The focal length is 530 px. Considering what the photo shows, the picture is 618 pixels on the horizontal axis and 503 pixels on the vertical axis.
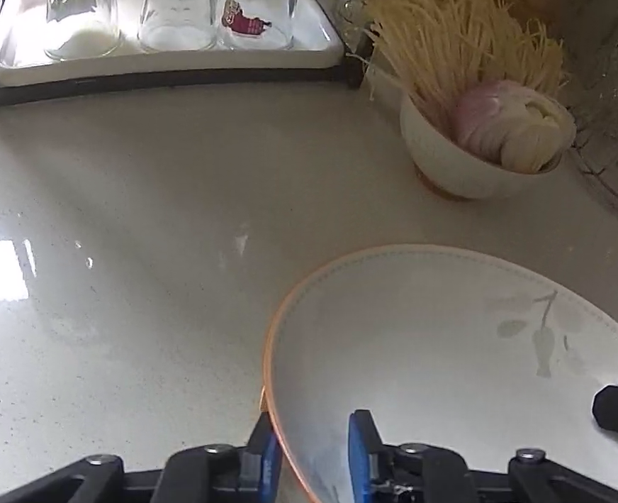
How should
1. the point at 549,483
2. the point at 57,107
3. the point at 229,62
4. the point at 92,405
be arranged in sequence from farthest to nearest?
the point at 229,62 > the point at 57,107 > the point at 92,405 > the point at 549,483

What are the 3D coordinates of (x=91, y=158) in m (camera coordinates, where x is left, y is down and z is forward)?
(0.137, -0.061, 0.315)

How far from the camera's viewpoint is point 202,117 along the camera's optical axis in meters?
0.359

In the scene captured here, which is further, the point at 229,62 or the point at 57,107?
the point at 229,62

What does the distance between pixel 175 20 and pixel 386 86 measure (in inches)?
7.25

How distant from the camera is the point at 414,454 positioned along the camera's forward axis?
105 mm

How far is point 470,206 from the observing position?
1.225ft

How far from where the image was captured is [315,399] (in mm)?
172

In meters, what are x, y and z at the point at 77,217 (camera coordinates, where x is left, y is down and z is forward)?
(0.133, -0.022, 0.287)

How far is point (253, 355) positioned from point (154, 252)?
80mm

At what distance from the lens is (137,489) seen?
0.089m

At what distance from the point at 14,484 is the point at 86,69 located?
0.898 ft

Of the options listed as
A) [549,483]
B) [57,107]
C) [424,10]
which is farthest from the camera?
[57,107]

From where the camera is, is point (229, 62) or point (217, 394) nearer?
point (217, 394)

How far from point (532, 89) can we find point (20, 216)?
318 millimetres

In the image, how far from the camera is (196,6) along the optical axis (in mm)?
387

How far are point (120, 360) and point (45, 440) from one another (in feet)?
0.181

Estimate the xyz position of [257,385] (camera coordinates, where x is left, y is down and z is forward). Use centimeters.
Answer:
(2.5, 6.5, 25.4)

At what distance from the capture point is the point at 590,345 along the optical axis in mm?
211

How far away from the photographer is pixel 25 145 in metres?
0.310

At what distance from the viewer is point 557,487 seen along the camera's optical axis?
0.085 meters

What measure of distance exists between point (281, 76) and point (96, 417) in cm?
28.3

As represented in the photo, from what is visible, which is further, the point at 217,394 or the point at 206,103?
the point at 206,103
